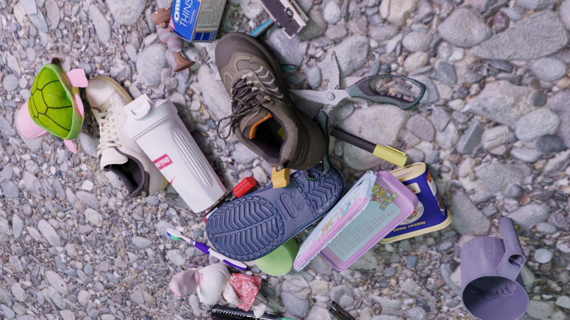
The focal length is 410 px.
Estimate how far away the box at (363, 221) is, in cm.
61.0
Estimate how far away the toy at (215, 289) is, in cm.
80.8
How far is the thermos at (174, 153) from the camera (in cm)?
72.0
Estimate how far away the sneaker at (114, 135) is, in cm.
74.7
